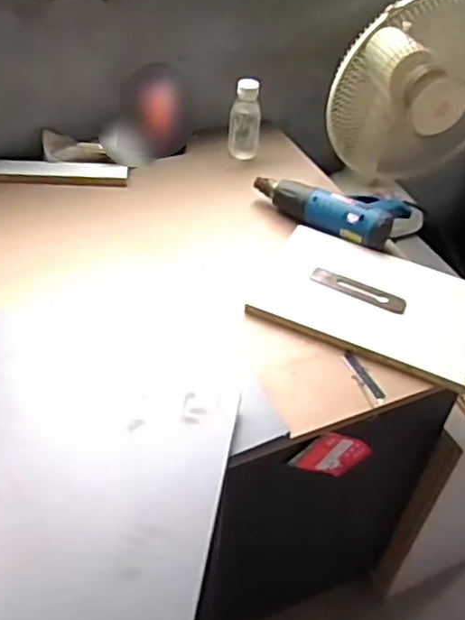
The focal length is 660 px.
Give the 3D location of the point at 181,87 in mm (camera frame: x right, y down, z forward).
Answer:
(-104, -450, 1336)

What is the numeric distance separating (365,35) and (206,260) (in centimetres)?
51.3

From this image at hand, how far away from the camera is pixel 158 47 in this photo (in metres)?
1.284

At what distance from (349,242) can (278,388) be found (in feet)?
1.114

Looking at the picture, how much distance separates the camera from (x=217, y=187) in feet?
4.258

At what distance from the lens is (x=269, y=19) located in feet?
4.442

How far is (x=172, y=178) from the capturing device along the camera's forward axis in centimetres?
131.1

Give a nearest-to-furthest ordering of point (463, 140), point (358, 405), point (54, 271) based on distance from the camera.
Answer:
point (358, 405)
point (54, 271)
point (463, 140)

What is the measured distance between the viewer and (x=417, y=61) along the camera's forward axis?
1.305 meters

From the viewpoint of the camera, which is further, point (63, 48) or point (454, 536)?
point (454, 536)

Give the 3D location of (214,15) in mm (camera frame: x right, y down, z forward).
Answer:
(-35, -579, 1296)

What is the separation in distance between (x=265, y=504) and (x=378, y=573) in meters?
0.388

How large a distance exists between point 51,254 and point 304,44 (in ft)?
2.396

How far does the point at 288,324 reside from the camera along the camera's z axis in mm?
1026

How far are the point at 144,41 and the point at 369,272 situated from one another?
0.629 m

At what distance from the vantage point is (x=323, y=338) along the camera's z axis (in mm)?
1011

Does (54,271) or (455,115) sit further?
(455,115)

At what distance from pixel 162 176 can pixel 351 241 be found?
1.345 feet

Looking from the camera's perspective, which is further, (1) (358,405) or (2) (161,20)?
(2) (161,20)

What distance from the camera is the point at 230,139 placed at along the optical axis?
4.506ft

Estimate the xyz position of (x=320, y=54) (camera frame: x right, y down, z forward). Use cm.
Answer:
(19.2, -56.0, 144.2)

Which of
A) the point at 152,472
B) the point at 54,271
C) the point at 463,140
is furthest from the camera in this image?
the point at 463,140

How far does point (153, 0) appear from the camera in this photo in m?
1.235
